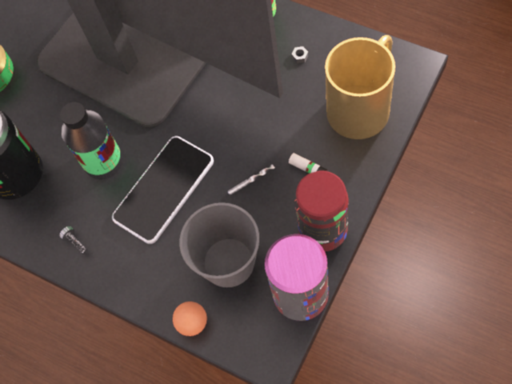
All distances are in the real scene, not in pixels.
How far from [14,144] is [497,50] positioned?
1.426m

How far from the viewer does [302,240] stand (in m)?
0.807

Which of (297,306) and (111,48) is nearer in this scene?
(297,306)

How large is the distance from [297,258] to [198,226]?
0.495 ft

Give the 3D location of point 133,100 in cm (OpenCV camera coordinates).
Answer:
(-16.8, -12.5, 103.3)

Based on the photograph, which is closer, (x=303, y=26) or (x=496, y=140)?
(x=303, y=26)

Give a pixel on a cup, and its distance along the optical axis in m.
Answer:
(221,243), 0.941 m

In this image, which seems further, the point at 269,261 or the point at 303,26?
the point at 303,26

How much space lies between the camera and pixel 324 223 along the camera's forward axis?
0.840 m

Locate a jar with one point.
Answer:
(322, 209)

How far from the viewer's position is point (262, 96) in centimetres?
102.7

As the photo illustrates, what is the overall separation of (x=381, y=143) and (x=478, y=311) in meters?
0.856

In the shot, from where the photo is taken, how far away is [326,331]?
171.0cm

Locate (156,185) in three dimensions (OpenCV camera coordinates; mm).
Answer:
(-129, -9, 979)

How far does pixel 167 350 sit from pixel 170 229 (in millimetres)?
836

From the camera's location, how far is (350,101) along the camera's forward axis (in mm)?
903

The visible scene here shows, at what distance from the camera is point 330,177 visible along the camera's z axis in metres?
0.842

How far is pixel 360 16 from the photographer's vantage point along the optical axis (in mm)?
2051

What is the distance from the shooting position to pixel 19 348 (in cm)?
176.6
